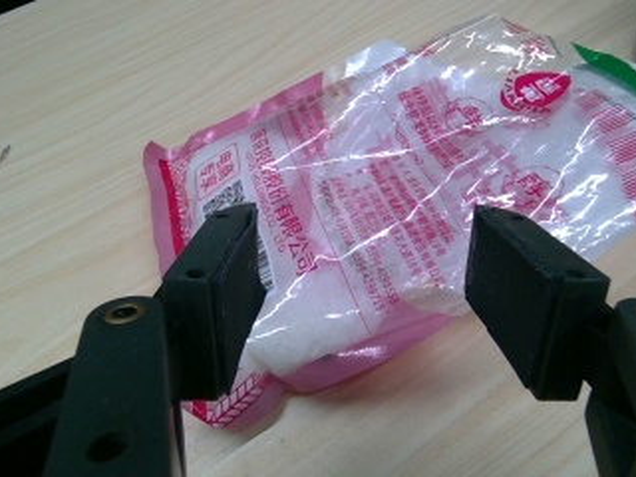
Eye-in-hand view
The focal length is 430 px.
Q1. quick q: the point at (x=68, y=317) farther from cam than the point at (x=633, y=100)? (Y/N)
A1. Y.

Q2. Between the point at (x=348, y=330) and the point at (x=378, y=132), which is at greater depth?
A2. The point at (x=378, y=132).

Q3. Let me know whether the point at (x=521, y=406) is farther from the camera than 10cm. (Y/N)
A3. Y.

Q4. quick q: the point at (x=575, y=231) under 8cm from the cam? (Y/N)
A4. N.

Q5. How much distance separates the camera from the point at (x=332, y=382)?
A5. Roughly 14.7cm.

